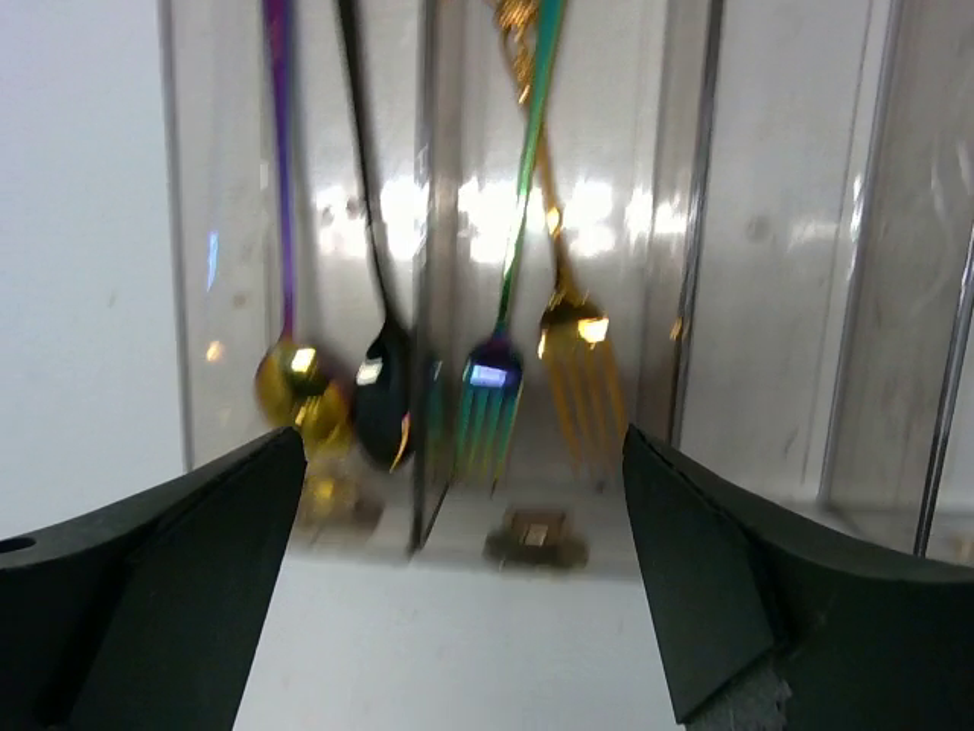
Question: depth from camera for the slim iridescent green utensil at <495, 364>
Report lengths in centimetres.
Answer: About 23.5 cm.

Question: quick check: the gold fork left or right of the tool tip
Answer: Right.

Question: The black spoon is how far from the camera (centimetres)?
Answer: About 23.8 cm.

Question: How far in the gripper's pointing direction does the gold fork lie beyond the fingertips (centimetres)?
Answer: About 7.8 cm.

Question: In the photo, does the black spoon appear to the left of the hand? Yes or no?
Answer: Yes.

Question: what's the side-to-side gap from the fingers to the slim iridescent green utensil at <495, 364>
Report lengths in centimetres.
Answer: 0.9 cm to the right.

